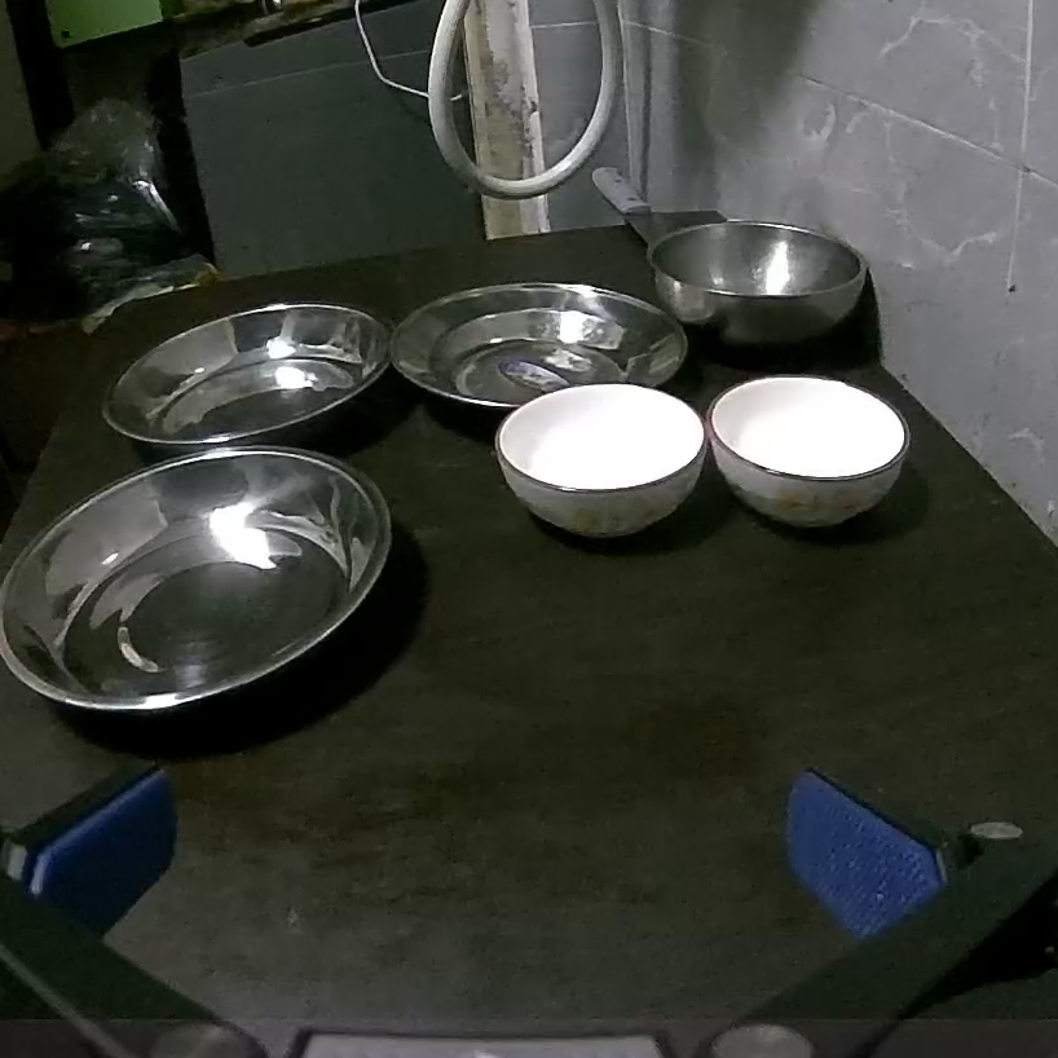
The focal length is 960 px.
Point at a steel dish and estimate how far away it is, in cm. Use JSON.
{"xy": [494, 345], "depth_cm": 54.9}
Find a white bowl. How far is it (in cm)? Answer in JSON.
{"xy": [595, 457], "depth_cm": 41.0}
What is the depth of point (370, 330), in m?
0.533
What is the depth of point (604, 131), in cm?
84.2
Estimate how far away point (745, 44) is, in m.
0.595
